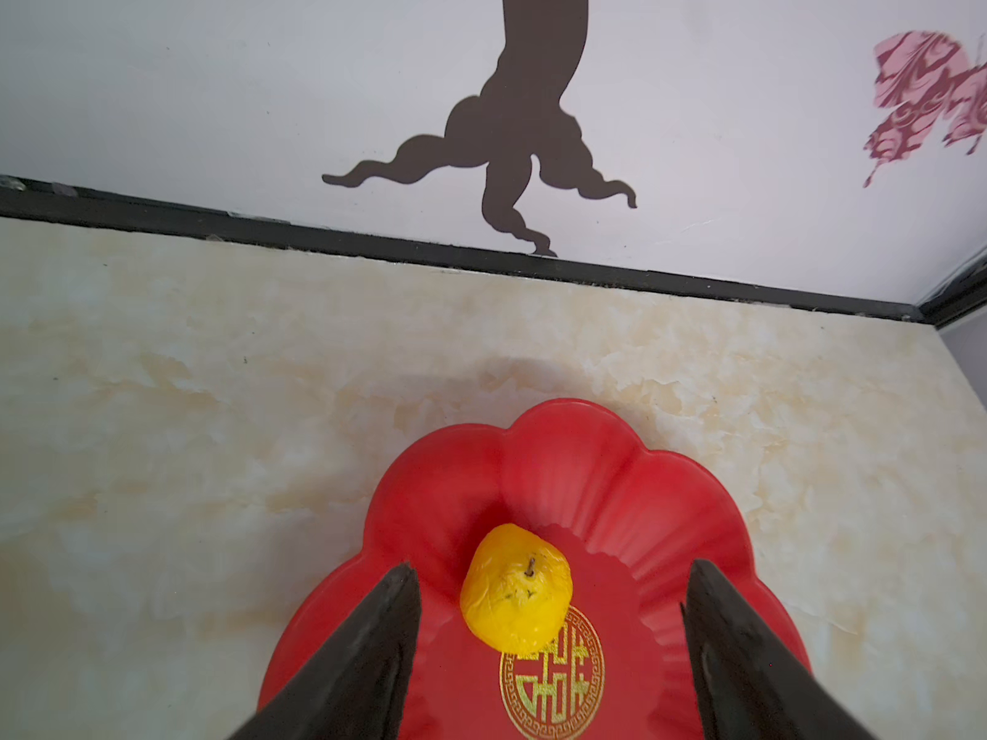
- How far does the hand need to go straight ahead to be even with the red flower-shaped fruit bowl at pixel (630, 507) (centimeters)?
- 12.9 centimeters
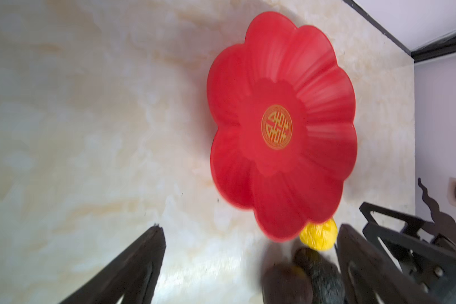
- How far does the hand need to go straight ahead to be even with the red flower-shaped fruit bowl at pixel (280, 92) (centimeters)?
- 21.3 centimeters
